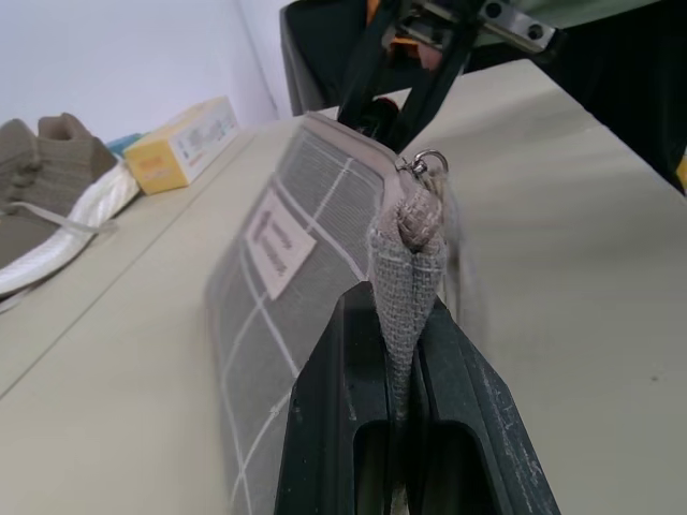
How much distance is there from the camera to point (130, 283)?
31.3cm

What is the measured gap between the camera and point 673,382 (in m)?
0.14

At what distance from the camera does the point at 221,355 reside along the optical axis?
0.652ft

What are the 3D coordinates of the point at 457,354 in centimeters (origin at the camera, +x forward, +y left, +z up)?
(6.5, -1.8, -1.4)

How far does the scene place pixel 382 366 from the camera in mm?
63

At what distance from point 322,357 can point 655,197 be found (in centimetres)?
23.4

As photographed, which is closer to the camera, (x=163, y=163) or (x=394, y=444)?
(x=394, y=444)

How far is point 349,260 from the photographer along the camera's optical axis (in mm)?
134

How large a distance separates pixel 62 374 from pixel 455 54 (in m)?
0.26

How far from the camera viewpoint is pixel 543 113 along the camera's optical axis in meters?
0.36

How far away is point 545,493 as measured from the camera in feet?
0.17

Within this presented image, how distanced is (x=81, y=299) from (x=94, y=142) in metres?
0.22

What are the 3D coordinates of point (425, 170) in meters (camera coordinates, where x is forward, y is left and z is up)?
(0.101, -0.020, 0.022)

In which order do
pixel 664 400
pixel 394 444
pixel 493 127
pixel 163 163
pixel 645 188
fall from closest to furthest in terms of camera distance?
pixel 394 444, pixel 664 400, pixel 645 188, pixel 493 127, pixel 163 163

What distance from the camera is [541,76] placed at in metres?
0.49

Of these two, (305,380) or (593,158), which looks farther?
(593,158)

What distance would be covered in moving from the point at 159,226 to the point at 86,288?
91 millimetres

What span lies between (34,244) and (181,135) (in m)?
0.20

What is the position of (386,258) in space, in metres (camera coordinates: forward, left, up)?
(0.065, -0.007, 0.000)

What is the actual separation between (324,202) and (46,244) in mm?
325

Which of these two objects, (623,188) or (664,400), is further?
(623,188)

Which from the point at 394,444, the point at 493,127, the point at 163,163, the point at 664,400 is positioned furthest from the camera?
the point at 163,163

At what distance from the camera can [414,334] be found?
6.6cm
